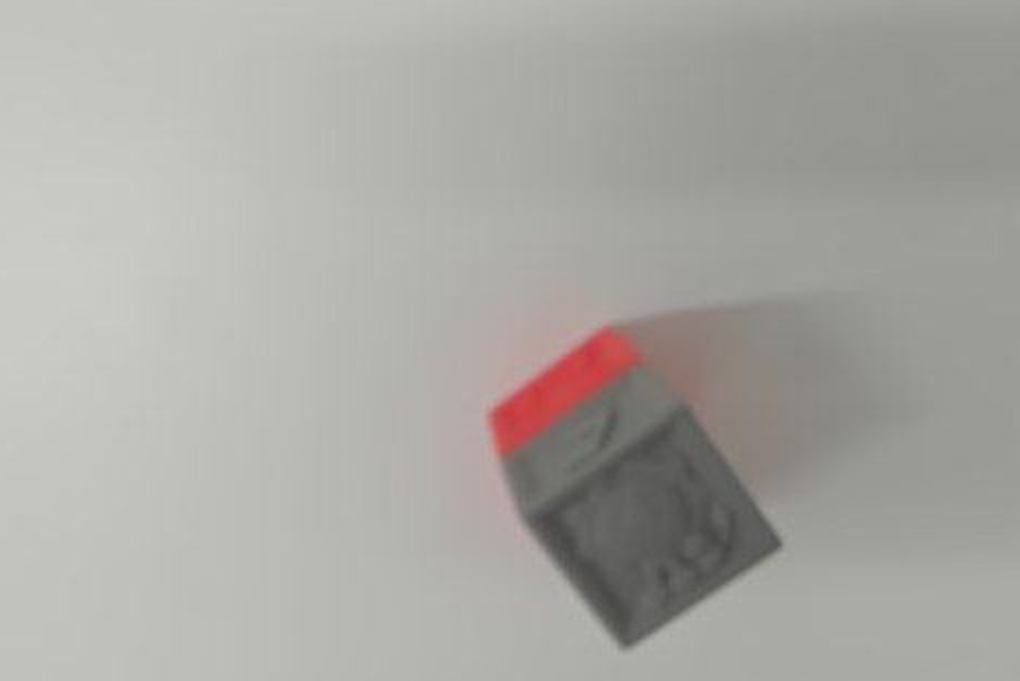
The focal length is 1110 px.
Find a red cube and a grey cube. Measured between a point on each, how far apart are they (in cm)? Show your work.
Red cube: pixel (563, 395), depth ≈ 36.6 cm
Grey cube: pixel (646, 509), depth ≈ 31.1 cm
Difference across the image ≈ 4.1 cm
Depth difference = 36.6 - 31.1 = 5.5 cm
Distance = √(difference across the image² + depth difference²) = √(4.1² + 5.5²) = 6.9 cm
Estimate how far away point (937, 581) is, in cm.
42.9
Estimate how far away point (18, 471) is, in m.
0.409
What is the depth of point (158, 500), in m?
0.414
